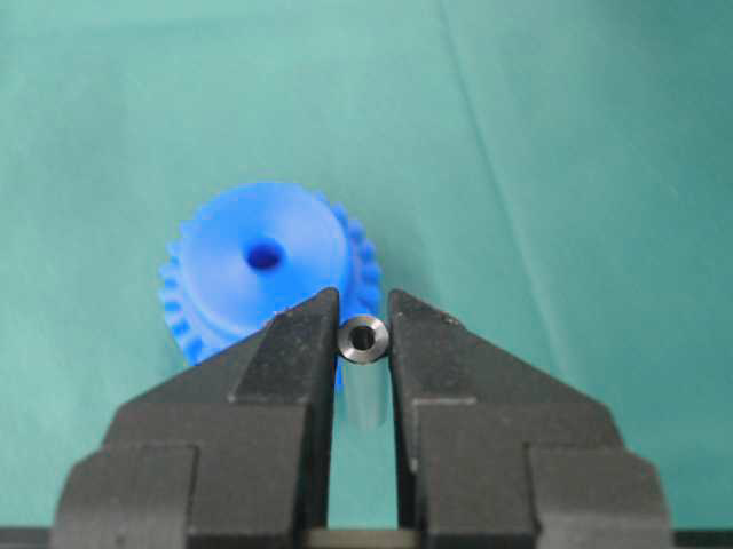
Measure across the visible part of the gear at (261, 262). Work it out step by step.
True size ≈ 7.7 cm
Edge pixels: (161, 289), (364, 235)
Size in the image = √((364 - 161)² + (289 - 235)²) = 210 px
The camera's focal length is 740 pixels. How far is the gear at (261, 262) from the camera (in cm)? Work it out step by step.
Depth = focal length × true size / size in the image = 740 × 7.7 / 210 = 27.1 cm
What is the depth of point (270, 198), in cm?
26.7
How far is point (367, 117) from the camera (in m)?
0.339
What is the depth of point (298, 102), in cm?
34.3
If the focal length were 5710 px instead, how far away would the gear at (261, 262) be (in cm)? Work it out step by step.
Depth = focal length × true size / size in the image = 5710 × 7.7 / 210 = 209.4 cm
